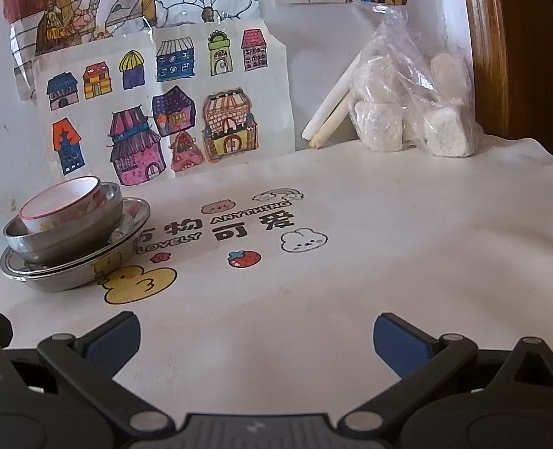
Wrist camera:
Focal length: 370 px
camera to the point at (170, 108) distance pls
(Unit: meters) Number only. 0.488
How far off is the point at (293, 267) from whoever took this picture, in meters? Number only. 0.281
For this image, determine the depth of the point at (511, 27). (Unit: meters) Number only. 0.459
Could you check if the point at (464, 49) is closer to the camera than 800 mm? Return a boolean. true
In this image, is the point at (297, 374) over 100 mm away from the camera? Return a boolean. true
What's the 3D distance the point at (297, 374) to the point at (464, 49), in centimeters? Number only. 64.3
